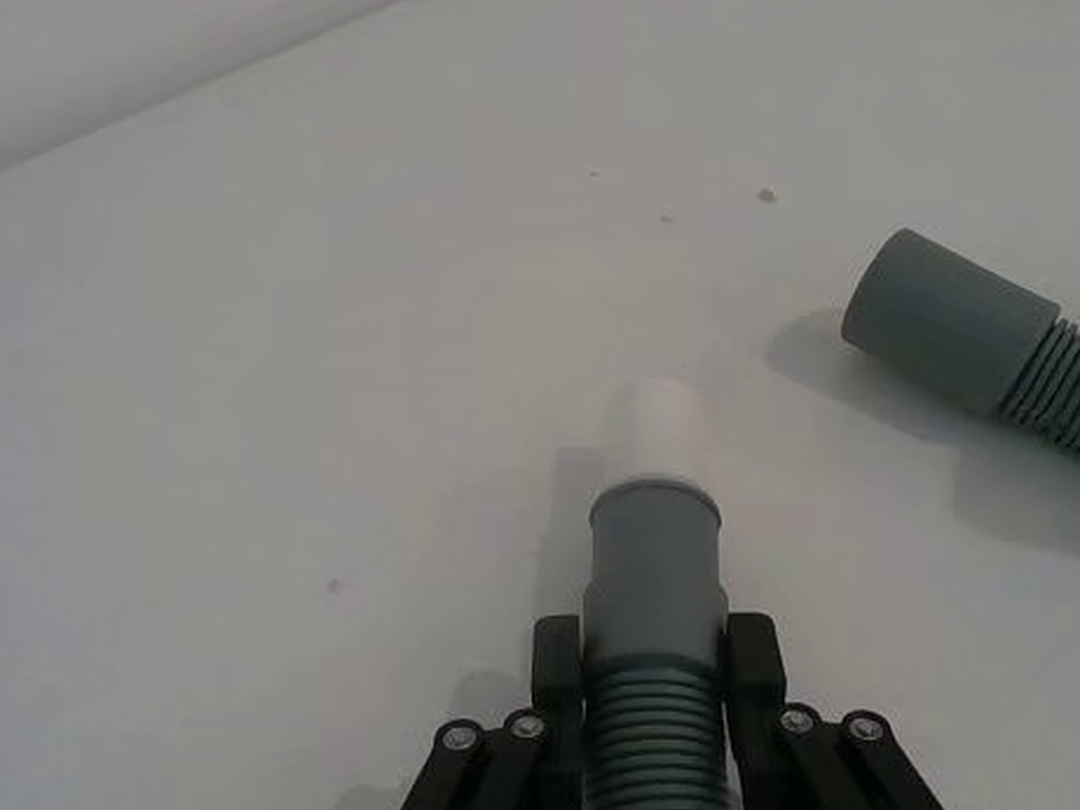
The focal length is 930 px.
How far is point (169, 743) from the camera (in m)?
0.165
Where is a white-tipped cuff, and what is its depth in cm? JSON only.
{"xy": [659, 427], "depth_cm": 17.4}
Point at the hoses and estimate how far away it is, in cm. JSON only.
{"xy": [652, 764], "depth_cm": 13.9}
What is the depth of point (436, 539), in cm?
19.5
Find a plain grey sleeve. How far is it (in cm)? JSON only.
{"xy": [949, 319], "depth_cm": 20.3}
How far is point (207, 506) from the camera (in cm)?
19.3
